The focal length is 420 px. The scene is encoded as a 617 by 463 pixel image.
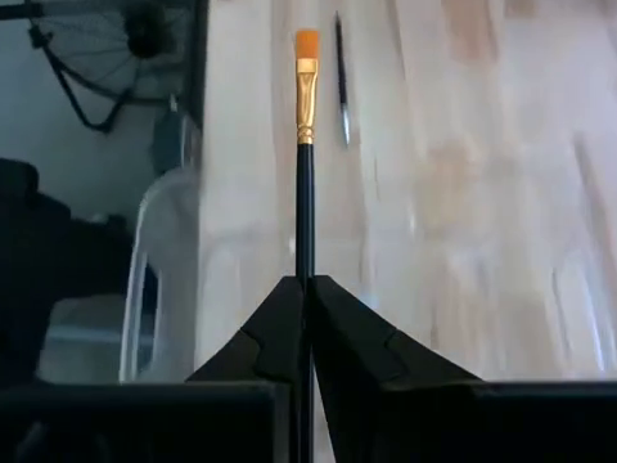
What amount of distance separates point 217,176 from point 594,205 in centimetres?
31.0

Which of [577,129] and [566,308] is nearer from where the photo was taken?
[566,308]

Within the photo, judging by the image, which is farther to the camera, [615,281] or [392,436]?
[615,281]

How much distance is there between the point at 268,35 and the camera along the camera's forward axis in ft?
1.33

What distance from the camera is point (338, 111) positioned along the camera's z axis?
1.251 feet

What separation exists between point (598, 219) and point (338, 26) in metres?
0.28

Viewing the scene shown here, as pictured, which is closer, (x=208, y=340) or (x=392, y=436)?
(x=392, y=436)

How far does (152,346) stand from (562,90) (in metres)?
0.40

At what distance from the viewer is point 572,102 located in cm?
38.1

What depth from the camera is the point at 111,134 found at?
1288 millimetres

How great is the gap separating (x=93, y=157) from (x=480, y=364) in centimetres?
128.6

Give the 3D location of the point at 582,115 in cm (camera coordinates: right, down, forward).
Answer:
(23.5, -10.0, 37.7)

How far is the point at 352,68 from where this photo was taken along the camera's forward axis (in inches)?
15.52

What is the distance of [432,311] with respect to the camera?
329 millimetres

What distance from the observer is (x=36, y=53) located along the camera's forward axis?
1.39 meters

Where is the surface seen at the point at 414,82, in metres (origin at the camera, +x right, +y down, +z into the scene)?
(0.095, -0.135, 0.389)

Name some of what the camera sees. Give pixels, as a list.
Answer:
- thin black brush (304, 193)

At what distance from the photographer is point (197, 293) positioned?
33.3cm
